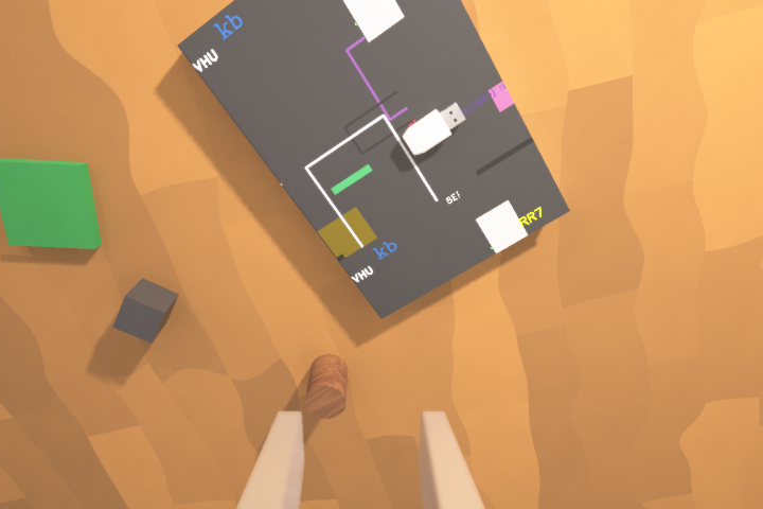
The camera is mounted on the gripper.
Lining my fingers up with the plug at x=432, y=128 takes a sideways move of 4.3cm right.
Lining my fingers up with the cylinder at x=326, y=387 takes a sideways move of 2.8cm left.
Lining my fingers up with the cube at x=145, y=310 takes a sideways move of 15.5cm left.
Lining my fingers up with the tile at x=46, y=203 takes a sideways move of 21.8cm left.
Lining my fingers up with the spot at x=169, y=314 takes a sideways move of 15.0cm left.
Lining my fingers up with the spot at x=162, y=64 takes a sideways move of 12.7cm left.
